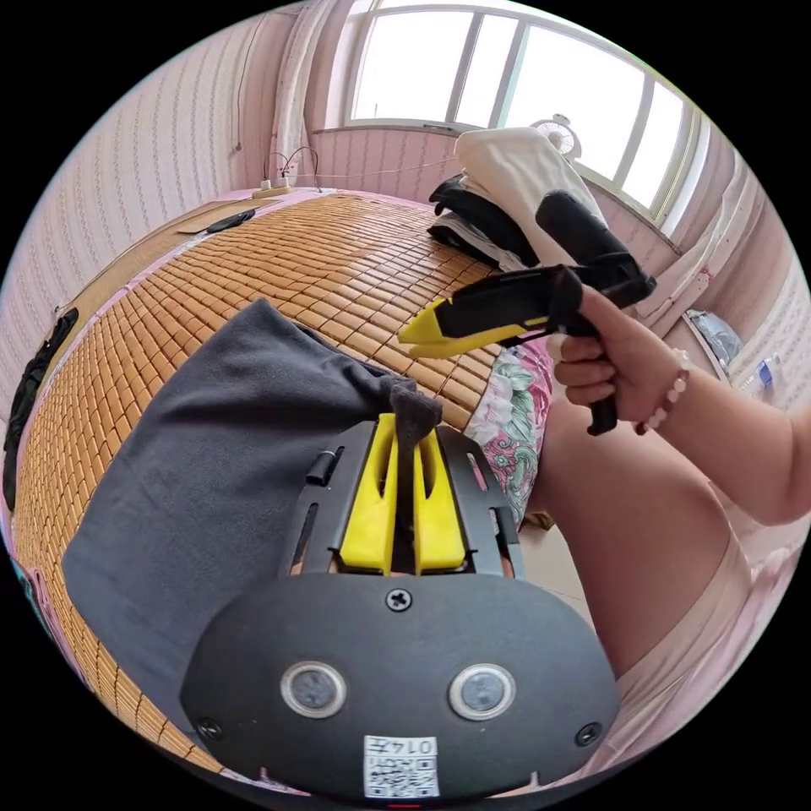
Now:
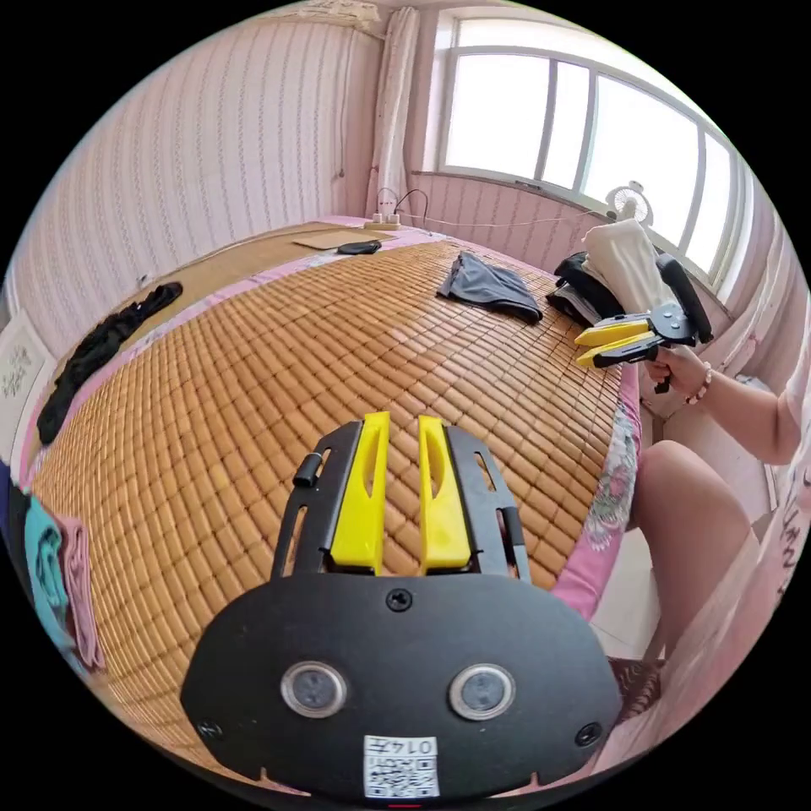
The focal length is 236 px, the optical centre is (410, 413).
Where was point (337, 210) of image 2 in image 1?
[235, 185]
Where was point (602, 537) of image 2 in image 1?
hidden
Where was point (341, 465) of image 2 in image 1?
moved
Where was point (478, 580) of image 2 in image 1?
on the gripper
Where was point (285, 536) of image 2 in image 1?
on the gripper
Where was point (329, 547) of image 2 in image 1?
on the gripper
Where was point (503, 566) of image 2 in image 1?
on the gripper
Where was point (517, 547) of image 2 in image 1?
on the gripper
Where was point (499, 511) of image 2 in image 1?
on the gripper
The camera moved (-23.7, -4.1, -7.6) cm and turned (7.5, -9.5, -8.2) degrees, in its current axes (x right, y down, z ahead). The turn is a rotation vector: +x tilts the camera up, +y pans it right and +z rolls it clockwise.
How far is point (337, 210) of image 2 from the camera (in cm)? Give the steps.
In image 1: (235, 185)
Lens distortion: too large to triangulate
Depth ≈ 133.0 cm
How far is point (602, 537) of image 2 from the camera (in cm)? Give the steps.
In image 1: hidden, so can't triangulate
Depth ≈ 19.7 cm
